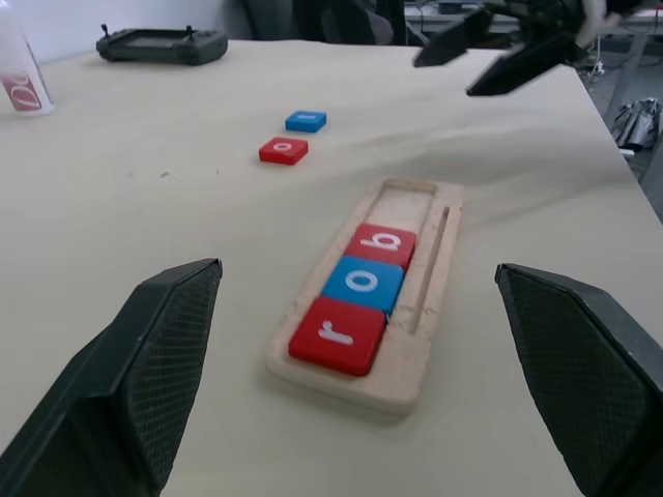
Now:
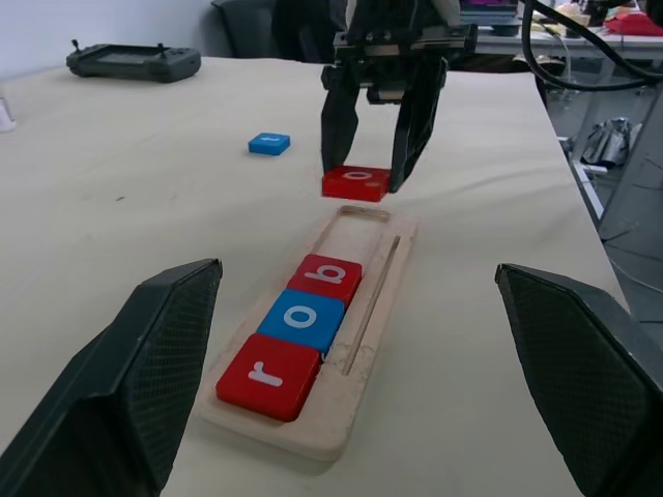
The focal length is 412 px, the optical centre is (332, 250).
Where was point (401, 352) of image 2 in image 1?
[462, 315]
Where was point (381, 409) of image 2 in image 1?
[449, 368]
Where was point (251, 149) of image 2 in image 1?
[287, 127]
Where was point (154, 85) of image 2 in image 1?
[183, 68]
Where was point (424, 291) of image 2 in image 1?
[478, 259]
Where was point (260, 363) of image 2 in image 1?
[328, 323]
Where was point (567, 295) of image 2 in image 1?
on the gripper
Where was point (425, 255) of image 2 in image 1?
[475, 225]
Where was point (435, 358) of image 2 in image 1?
[497, 321]
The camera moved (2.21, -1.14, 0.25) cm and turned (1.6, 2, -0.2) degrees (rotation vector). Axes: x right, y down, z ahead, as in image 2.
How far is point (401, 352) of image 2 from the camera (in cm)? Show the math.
In image 1: (462, 315)
Lens distortion: small
With the camera's turn undone = (462, 315) rotated by (-1.6, -2, 0.2) degrees = (447, 327)
Parallax in x = 447 - 401 = 46 px
Pixels from centre = 447 - 332 = 115 px
Depth = (focal length * move right - pixels from centre * move ahead) / parallax = (412 * 2.21 - 115 * 0.25) / 46 = (910.52 - 28.75) / 46 = 881.77 / 46 = 19.2 cm
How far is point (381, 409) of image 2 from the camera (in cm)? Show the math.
In image 1: (449, 368)
Lens distortion: small
With the camera's turn undone = (449, 368) rotated by (-1.6, -2, 0.2) degrees = (434, 380)
Parallax in x = 434 - 381 = 53 px
Pixels from centre = 434 - 332 = 102 px
Depth = (focal length * move right - pixels from centre * move ahead) / parallax = (412 * 2.21 - 102 * 0.25) / 53 = (910.52 - 25.5) / 53 = 885.02 / 53 = 16.7 cm
